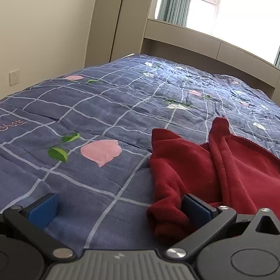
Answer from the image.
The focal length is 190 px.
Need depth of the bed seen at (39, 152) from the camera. 7.0 in.
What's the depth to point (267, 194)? 6.8 in.
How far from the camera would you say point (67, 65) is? 60.6 in.
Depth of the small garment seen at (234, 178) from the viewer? 6.5 in.
